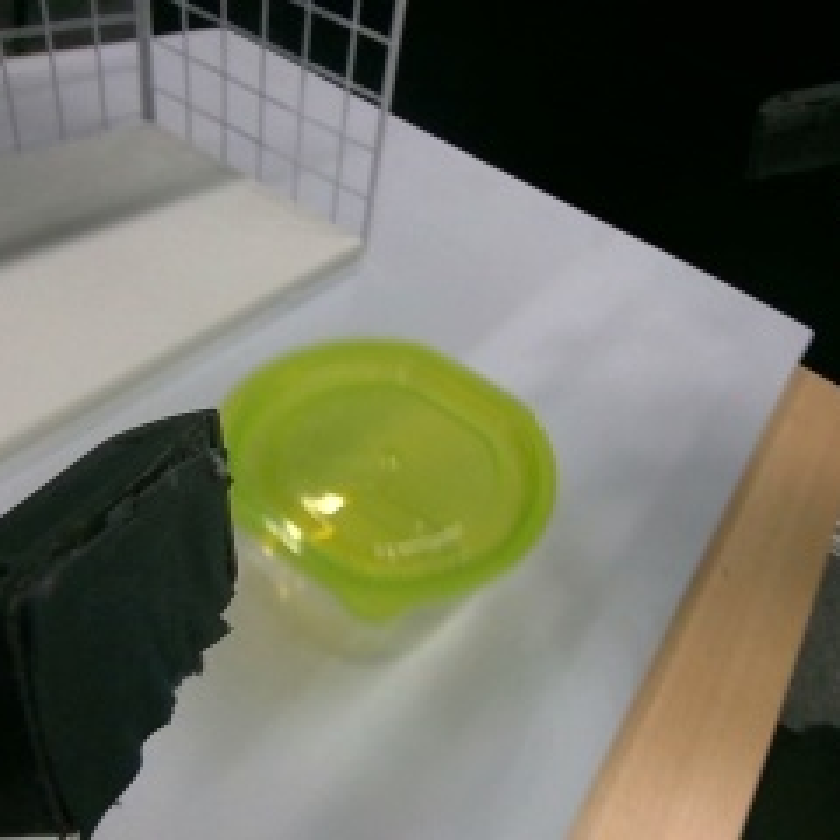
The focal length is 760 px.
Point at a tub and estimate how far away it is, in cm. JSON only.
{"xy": [383, 463], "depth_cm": 23.7}
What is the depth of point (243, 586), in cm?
25.7
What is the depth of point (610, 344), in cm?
41.9
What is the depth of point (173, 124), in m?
0.46
